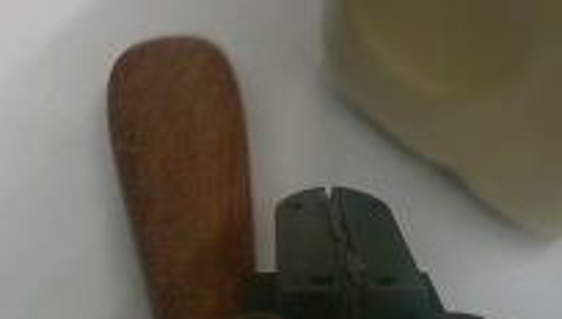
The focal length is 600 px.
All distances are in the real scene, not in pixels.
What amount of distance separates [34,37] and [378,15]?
0.300ft

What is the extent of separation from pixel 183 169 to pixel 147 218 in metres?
0.013

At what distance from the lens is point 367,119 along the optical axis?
14.6 cm

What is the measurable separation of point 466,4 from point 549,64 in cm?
1.5

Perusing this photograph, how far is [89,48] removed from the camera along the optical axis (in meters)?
0.152

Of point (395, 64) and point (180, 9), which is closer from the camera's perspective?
point (395, 64)

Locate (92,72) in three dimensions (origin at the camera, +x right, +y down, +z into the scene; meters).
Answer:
(-0.047, -0.021, 0.149)

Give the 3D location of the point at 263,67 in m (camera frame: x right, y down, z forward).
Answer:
(-0.005, -0.023, 0.151)

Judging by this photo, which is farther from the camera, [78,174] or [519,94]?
[78,174]

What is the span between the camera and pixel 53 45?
15.2 cm

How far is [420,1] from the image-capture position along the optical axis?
10.0cm

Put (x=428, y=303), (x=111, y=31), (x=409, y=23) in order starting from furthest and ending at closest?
1. (x=111, y=31)
2. (x=409, y=23)
3. (x=428, y=303)

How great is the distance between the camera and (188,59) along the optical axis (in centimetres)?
13.3

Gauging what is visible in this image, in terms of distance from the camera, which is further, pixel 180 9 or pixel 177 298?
pixel 180 9

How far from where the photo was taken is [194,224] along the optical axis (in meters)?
0.116

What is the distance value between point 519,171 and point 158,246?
0.069 m

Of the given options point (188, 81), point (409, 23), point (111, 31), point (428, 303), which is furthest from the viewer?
point (111, 31)

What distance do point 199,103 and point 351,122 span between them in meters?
0.038

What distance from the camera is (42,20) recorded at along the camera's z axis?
155 mm

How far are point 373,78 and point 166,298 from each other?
0.202ft

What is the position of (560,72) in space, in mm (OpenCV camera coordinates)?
(41, -13, 90)

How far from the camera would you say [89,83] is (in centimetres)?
14.8

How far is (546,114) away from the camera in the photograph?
0.098 meters
